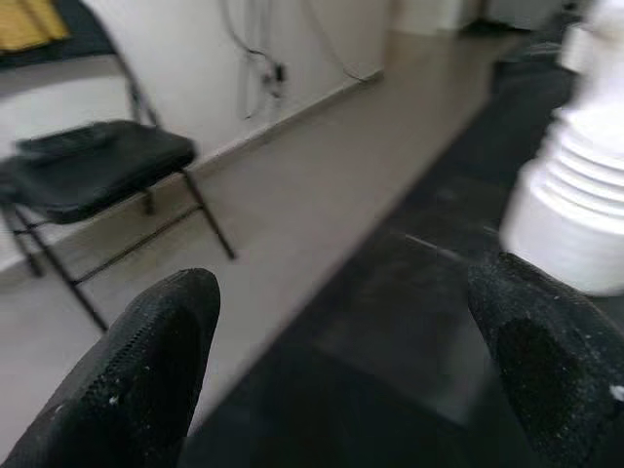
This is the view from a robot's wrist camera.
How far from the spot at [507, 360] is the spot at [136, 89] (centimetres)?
~110.1 centimeters

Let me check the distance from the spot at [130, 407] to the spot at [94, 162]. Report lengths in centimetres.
~94.6 centimeters

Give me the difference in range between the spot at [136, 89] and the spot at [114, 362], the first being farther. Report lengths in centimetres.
~92.8 centimeters

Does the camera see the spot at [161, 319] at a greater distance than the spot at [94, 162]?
no

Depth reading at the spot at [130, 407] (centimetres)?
~6.2 centimeters

